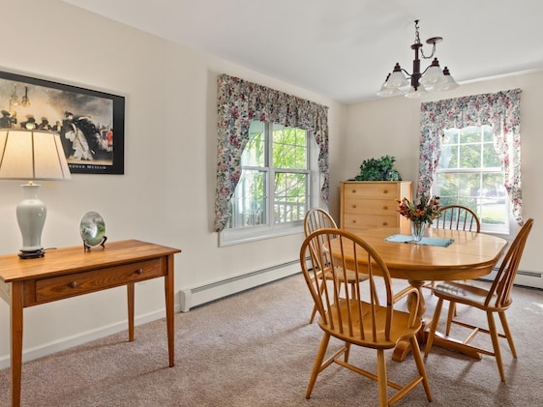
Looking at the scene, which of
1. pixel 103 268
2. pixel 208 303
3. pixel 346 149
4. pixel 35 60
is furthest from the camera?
pixel 346 149

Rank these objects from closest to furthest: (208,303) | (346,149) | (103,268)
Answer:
(103,268) → (208,303) → (346,149)

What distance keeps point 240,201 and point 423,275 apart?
2338 mm

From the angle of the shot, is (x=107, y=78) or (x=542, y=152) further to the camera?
(x=542, y=152)

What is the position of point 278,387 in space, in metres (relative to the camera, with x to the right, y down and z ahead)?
(0.04, 1.02, 1.92)

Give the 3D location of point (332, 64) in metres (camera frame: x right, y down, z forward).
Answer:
(0.61, -1.40, 3.54)

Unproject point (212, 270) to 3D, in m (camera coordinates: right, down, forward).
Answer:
(-0.57, 0.65, 3.35)

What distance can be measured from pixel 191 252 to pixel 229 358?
116 centimetres

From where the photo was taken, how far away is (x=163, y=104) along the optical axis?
2.90m

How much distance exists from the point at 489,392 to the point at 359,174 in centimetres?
349

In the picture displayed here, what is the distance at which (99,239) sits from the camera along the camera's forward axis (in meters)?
2.08

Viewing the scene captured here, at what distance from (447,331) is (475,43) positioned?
7.82 ft

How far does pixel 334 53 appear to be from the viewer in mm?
3267

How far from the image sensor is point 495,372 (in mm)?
2096

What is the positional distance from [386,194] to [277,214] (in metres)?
1.36

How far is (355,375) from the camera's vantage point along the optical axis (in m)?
2.04

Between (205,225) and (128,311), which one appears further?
(205,225)

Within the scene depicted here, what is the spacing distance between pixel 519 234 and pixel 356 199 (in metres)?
2.68

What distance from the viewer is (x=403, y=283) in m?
4.02

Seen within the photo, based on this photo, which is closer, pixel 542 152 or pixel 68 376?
pixel 68 376

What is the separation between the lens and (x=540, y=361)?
224 cm

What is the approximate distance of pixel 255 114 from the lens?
365cm

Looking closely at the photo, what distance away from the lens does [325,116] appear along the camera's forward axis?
470cm
